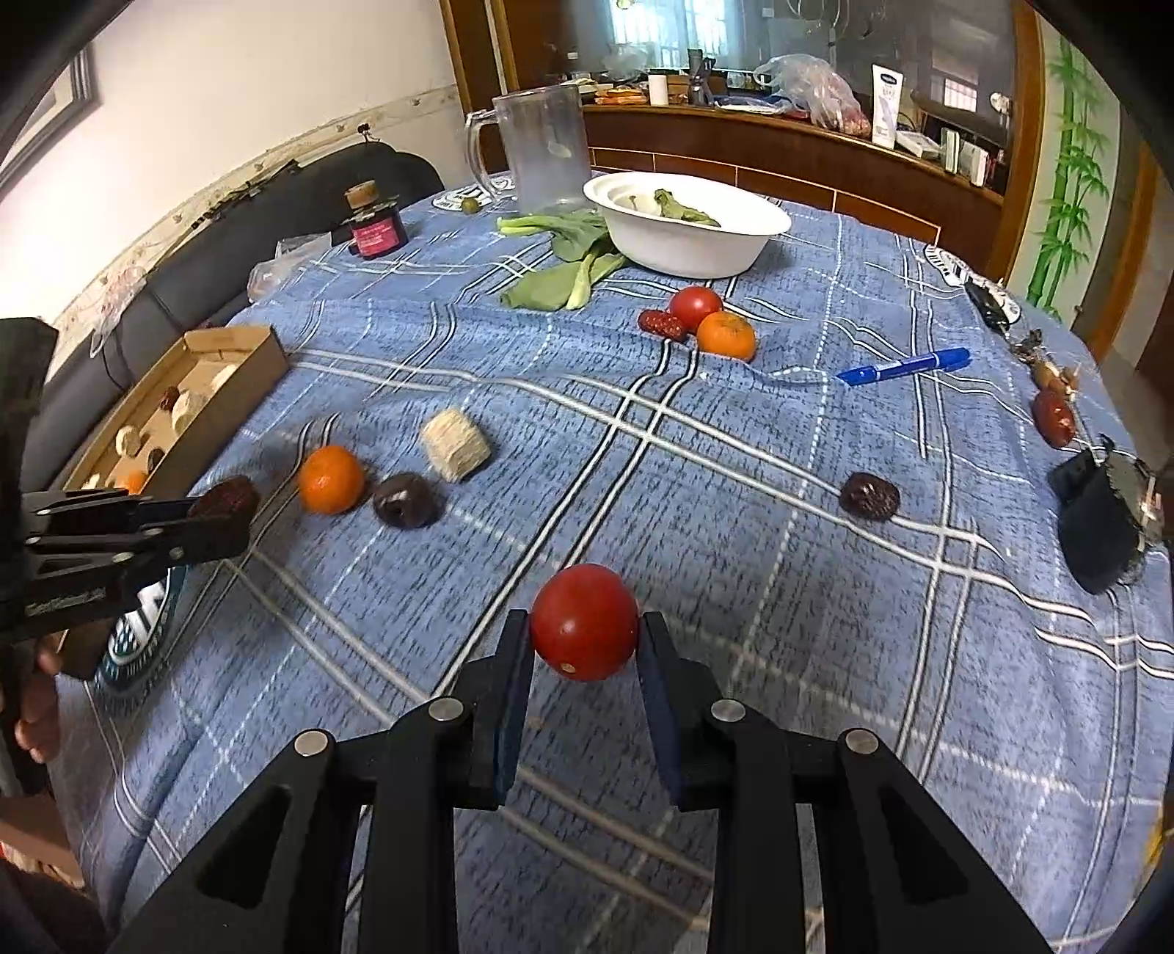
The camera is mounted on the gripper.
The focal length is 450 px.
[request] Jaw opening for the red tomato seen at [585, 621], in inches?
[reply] Approx. 1.1 inches
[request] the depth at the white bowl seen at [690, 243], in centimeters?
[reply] Approx. 24.4 centimeters
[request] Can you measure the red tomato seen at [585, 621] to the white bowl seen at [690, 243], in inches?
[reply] Approx. 9.7 inches
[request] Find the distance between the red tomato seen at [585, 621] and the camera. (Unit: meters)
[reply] Approx. 0.107 meters
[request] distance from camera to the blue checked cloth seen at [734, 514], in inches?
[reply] Approx. 6.8 inches
